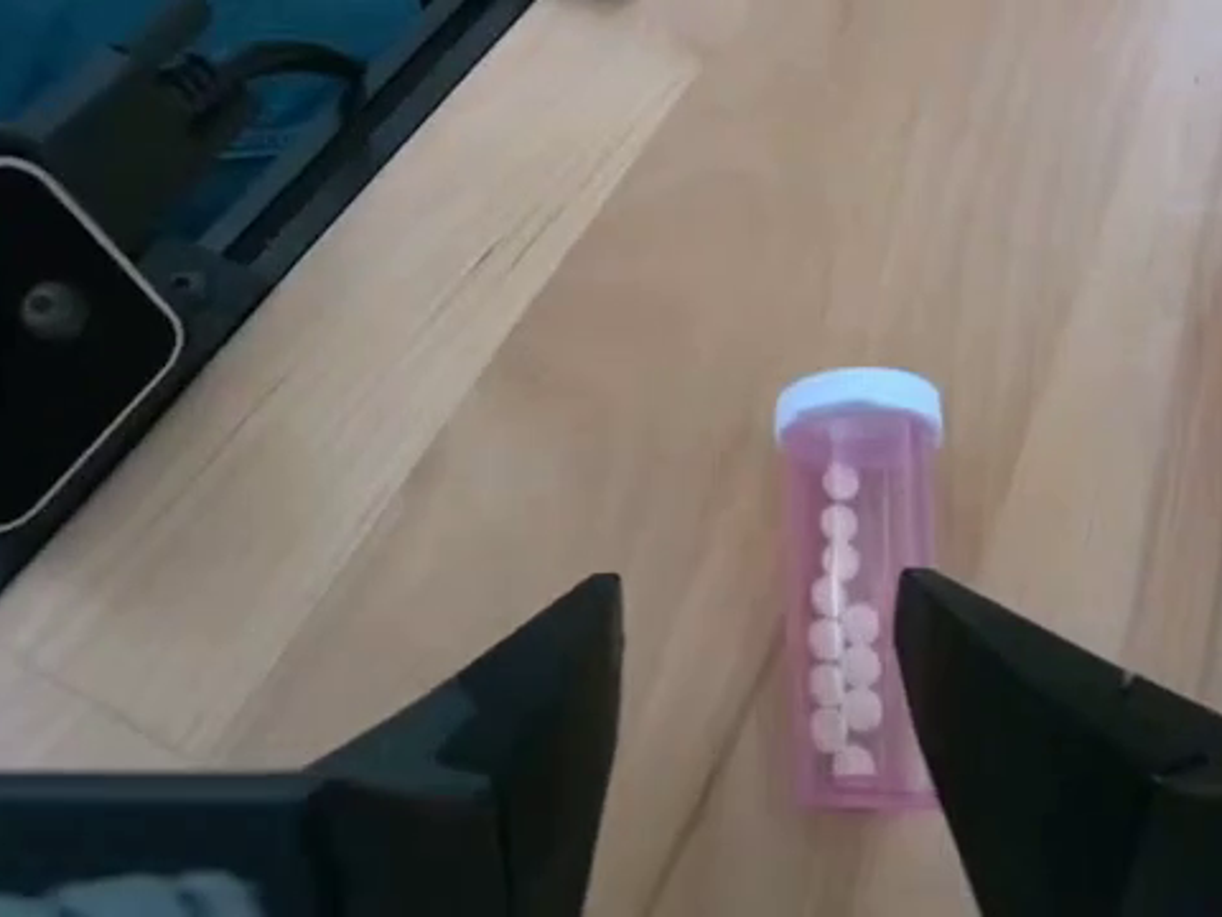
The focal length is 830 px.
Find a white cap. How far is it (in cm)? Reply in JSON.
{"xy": [859, 401], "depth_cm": 12.3}
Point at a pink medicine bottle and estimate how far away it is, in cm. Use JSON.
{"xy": [859, 625], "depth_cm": 12.8}
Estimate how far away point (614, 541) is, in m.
0.138
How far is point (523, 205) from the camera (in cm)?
16.7
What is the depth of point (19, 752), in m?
0.119
